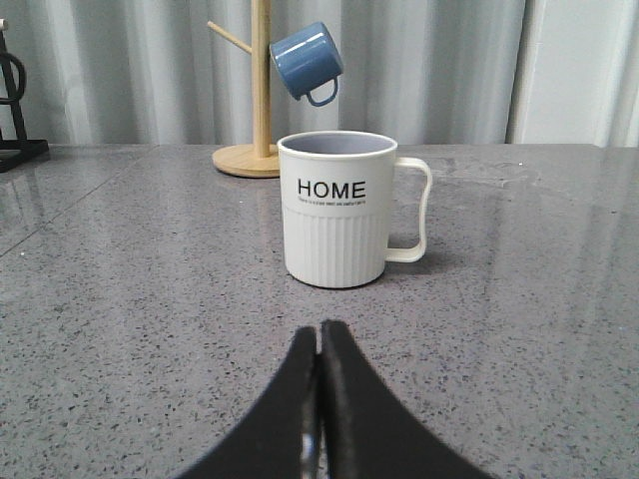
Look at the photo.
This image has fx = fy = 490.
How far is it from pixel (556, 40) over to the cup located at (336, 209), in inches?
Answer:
22.7 inches
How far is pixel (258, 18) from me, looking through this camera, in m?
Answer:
0.569 metres
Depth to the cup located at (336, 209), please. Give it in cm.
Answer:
31.8 centimetres
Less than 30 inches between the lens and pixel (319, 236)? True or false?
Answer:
true
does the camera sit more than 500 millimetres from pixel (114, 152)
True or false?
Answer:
true
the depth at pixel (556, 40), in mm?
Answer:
713 millimetres
